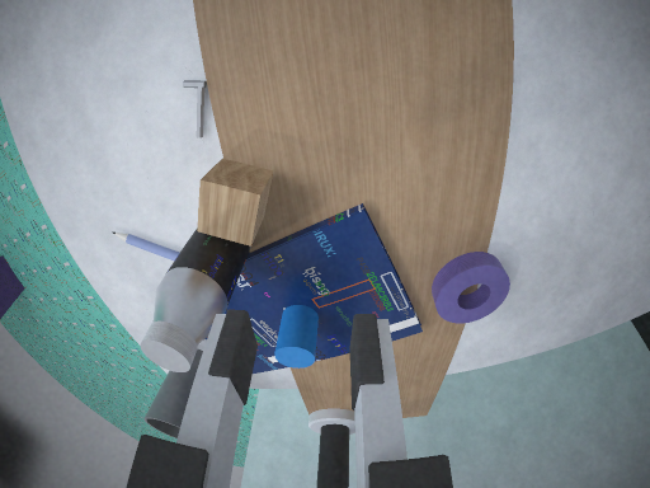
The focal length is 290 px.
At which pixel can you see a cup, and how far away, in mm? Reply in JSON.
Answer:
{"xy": [173, 399], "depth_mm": 268}

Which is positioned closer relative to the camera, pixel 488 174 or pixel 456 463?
pixel 488 174

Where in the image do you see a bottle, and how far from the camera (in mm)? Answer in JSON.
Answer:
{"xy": [192, 299], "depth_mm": 147}

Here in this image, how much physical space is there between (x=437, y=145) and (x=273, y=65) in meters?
0.118

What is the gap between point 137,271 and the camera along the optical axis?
0.266 meters

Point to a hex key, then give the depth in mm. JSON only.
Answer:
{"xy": [199, 102], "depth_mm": 166}

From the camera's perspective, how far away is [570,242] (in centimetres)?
21.7

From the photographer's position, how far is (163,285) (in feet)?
0.490

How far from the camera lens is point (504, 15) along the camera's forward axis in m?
0.122

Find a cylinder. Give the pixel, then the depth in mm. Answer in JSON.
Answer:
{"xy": [297, 337], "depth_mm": 231}

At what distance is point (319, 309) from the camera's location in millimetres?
262

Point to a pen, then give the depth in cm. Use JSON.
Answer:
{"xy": [149, 245], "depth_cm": 23.5}

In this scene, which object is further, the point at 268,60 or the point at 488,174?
the point at 488,174

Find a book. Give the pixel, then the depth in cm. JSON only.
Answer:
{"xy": [324, 282], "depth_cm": 24.3}

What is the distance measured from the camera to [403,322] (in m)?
0.268

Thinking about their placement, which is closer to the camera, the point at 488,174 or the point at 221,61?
the point at 221,61

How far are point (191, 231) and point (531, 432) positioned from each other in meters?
0.787

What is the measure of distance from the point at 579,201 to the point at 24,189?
194.8 centimetres

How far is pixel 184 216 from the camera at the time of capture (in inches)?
8.83

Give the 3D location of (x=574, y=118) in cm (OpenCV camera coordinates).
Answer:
(19.1, -9.6, 15.3)

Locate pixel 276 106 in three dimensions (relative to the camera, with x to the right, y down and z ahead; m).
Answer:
(-0.031, -0.088, 0.171)

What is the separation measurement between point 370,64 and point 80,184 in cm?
27.0

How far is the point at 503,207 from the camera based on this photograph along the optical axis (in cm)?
20.4
